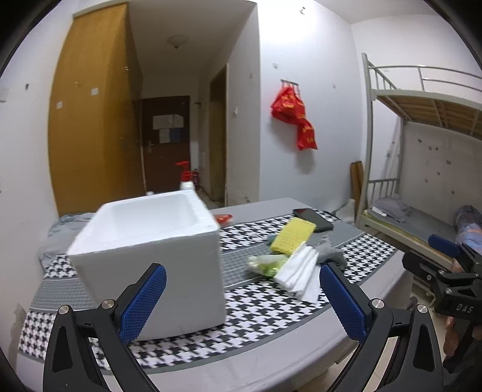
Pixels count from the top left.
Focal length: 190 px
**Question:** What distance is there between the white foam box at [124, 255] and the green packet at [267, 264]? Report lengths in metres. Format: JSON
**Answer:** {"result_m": 0.249}

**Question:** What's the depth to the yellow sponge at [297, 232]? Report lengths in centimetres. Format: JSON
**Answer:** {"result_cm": 40.7}

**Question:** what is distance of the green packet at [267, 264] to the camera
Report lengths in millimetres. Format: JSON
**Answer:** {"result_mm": 331}

